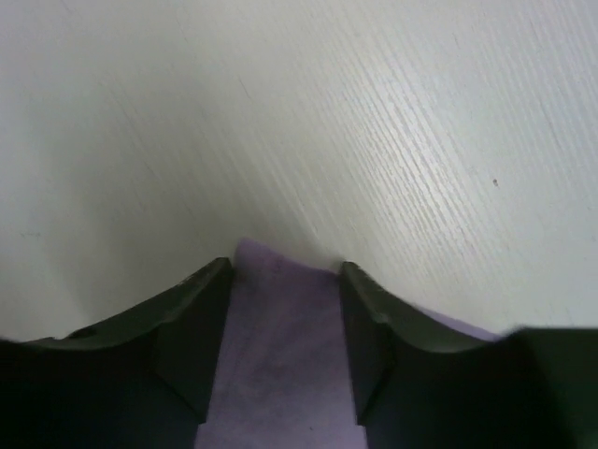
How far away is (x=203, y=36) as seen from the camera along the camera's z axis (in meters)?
0.14

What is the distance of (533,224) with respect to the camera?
0.493ft

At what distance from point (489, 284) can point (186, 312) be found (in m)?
0.12

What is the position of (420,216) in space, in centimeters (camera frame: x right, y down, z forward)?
(4.9, -0.6, 14.9)

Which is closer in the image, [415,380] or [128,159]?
[415,380]

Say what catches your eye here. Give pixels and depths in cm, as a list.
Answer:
- lavender t-shirt [280,346]: 15.6 cm

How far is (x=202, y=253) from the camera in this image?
149 mm

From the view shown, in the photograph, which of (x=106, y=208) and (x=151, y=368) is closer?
(x=151, y=368)

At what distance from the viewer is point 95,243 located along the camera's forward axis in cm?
14.7

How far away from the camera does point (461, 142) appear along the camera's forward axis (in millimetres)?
144

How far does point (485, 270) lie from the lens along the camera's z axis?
15.3cm

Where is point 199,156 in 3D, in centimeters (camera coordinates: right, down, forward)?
(-3.9, -2.9, 14.3)

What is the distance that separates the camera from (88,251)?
14.8cm

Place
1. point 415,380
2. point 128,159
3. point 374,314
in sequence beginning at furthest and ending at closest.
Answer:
point 128,159
point 374,314
point 415,380

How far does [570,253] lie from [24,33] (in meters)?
0.23

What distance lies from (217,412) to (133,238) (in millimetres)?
84

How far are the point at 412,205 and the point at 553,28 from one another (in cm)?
8.5

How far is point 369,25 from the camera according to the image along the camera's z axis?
0.14m
